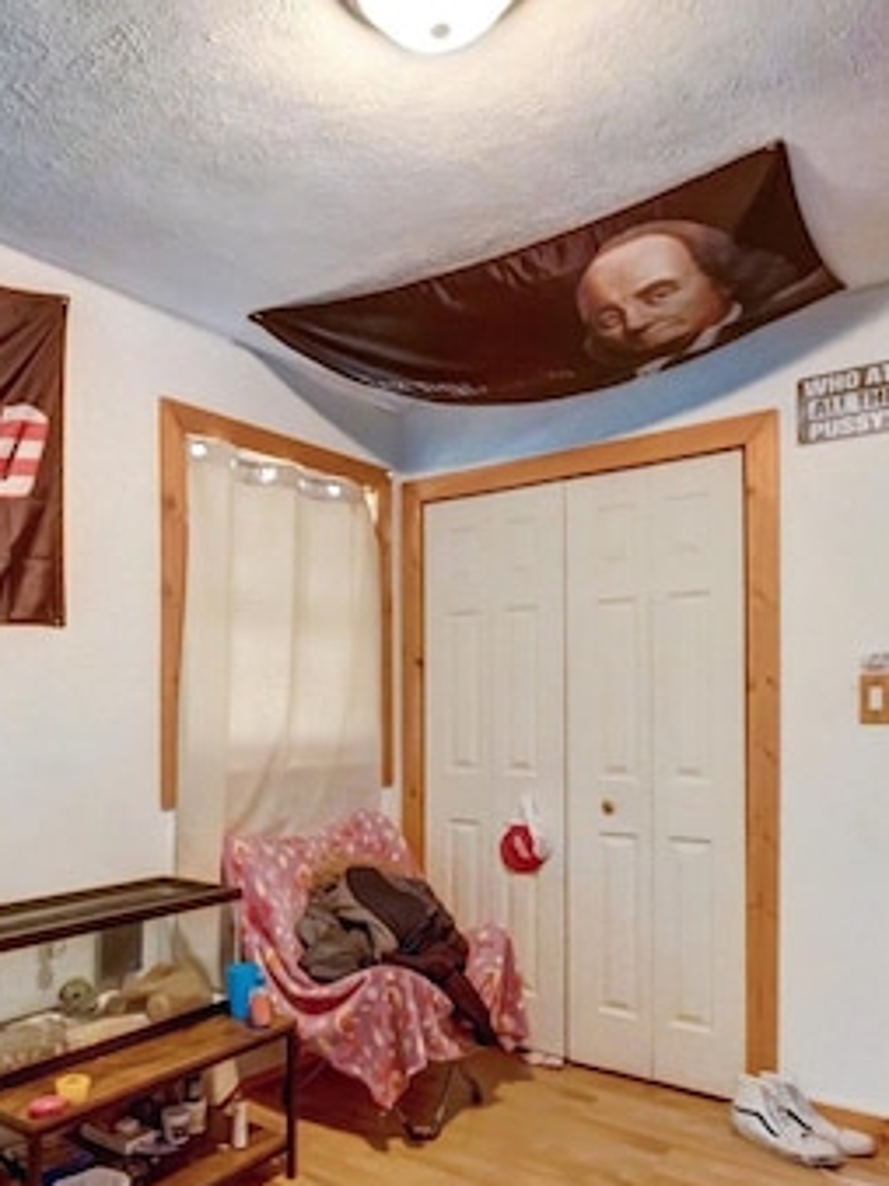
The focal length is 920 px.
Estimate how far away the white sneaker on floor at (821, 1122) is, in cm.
264.4
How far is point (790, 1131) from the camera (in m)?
2.633
